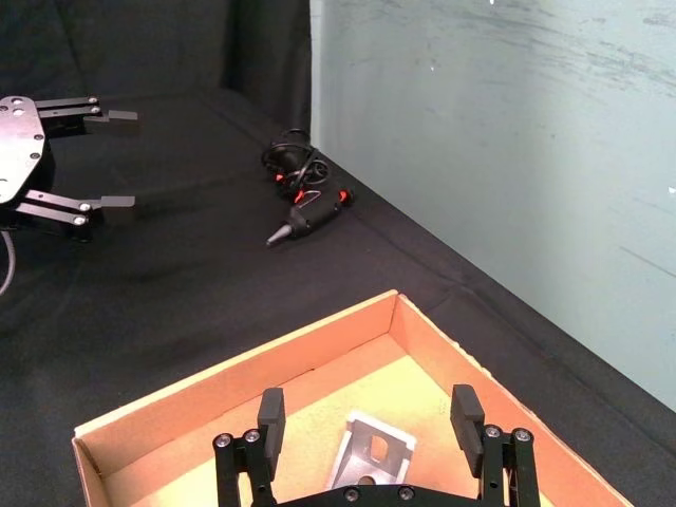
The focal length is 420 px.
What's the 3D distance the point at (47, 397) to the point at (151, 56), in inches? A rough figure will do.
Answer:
26 inches
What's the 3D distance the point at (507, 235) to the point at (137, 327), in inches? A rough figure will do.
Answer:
23 inches
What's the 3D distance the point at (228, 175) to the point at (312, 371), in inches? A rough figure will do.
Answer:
11 inches
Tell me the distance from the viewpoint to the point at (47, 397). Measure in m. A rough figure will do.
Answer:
0.25 metres
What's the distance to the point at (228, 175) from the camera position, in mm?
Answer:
478 millimetres
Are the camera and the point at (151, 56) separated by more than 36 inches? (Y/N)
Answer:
N
